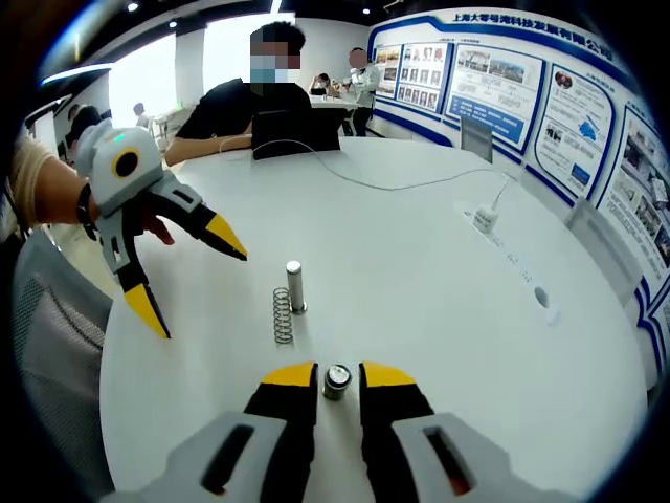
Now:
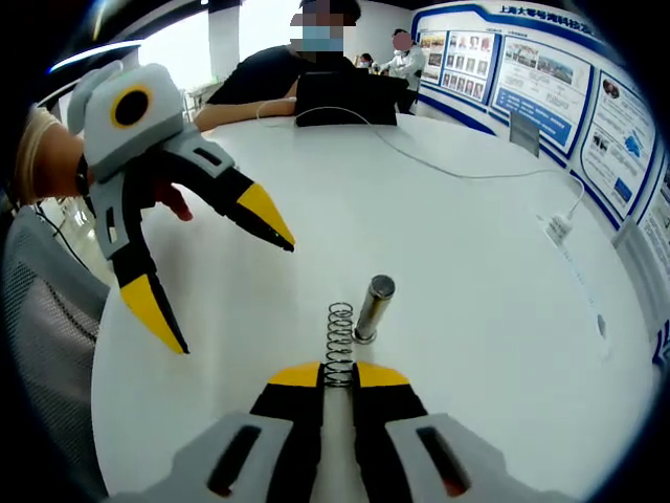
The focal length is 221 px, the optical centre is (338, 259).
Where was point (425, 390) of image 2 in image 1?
[345, 343]
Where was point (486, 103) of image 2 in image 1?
[440, 112]
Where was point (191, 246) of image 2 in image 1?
[177, 262]
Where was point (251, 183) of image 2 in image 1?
[215, 214]
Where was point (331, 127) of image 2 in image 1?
[282, 157]
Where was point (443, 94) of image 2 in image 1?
[398, 108]
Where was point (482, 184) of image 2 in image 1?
[409, 193]
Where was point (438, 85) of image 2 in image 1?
[393, 99]
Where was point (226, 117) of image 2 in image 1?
[194, 152]
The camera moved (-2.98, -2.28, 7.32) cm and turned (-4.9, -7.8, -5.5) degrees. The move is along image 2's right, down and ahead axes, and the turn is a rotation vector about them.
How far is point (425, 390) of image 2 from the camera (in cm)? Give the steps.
Match in image 1: (345, 343)
Lens distortion: too large to triangulate
Depth ≈ 11.3 cm
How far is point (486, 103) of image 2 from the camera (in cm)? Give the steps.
Match in image 1: (440, 112)
Lens distortion: too large to triangulate
Depth ≈ 165.3 cm
